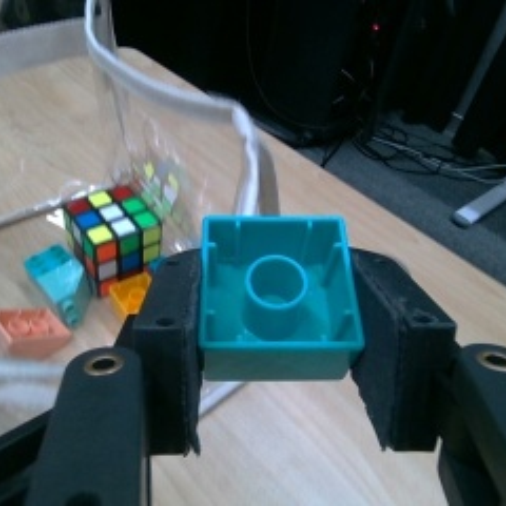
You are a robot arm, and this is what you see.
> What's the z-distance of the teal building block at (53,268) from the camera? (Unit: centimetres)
34.1 centimetres
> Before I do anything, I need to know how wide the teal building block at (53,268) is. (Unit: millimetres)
30 millimetres
